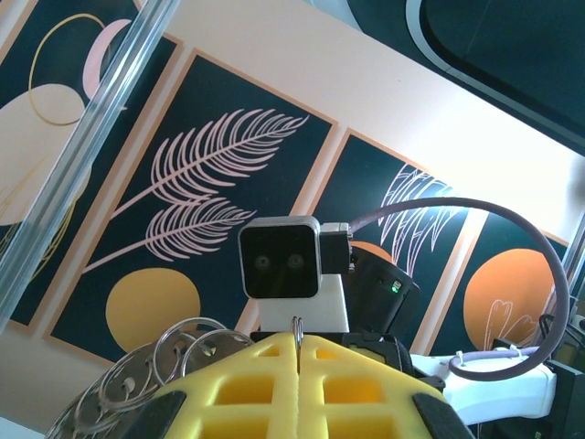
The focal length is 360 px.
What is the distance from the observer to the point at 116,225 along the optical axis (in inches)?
27.25

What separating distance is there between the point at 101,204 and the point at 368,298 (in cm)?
60.8

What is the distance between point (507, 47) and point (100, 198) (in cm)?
258.3

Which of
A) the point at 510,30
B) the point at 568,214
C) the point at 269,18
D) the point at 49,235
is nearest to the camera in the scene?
the point at 49,235

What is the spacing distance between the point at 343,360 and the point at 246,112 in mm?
705

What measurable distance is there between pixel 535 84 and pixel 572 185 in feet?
6.312

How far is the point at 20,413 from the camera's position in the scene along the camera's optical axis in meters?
0.661

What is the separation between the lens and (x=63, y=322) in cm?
67.5

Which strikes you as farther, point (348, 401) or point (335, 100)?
point (335, 100)

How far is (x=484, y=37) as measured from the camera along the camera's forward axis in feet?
7.420

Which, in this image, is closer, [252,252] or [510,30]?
[252,252]

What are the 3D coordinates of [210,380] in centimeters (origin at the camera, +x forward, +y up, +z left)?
(6.9, -3.0, 1.5)

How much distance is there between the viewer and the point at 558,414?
1.212ft

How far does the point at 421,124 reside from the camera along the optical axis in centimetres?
77.0

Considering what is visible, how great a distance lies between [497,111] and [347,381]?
892mm

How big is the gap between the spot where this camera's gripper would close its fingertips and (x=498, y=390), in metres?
0.346

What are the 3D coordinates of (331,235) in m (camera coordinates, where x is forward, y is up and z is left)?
(0.190, -0.007, -0.021)

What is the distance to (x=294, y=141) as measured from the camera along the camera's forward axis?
738mm

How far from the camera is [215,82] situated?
0.722m

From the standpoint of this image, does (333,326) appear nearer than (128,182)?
Yes

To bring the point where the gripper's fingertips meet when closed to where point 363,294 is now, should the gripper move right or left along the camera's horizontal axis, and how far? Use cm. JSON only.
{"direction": "right", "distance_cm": 5.1}

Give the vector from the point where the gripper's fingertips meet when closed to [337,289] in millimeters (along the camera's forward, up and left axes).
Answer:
(104, -3, -24)

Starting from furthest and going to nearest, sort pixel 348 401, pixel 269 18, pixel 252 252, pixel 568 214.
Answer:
pixel 568 214
pixel 269 18
pixel 252 252
pixel 348 401

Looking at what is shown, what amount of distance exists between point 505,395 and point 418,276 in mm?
419

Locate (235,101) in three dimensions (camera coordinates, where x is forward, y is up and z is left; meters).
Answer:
(0.726, 0.240, 0.111)

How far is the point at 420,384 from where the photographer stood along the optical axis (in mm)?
68

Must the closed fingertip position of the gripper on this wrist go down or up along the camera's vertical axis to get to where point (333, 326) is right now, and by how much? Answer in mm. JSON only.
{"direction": "down", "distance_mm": 25}
